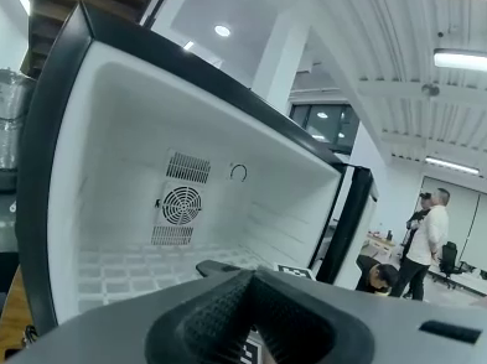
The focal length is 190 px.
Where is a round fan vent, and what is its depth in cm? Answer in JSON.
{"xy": [182, 201], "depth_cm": 36.5}
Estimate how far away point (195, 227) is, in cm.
40.2
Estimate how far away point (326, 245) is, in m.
0.350
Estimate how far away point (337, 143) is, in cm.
511.8
